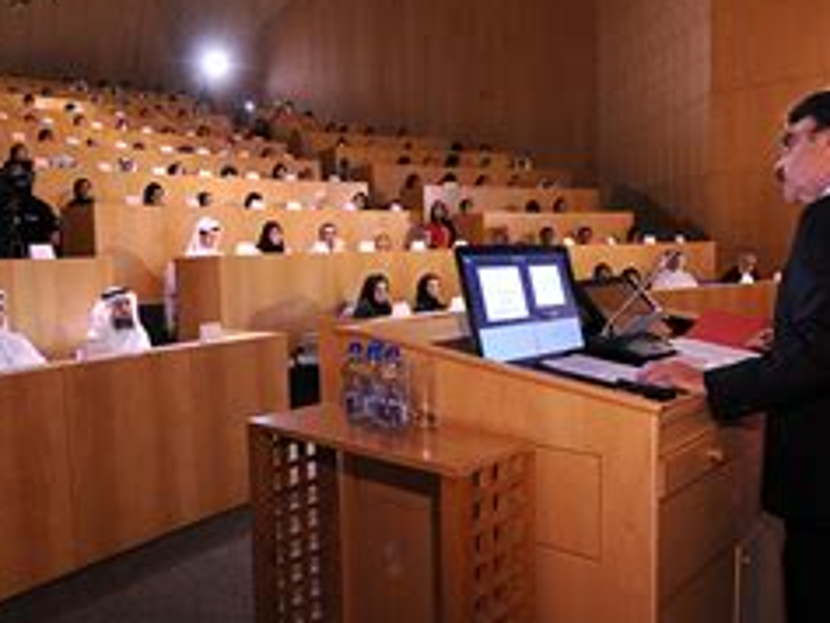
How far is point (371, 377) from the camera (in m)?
1.54
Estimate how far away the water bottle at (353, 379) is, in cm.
157.7
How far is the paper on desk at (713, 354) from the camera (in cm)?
154.4
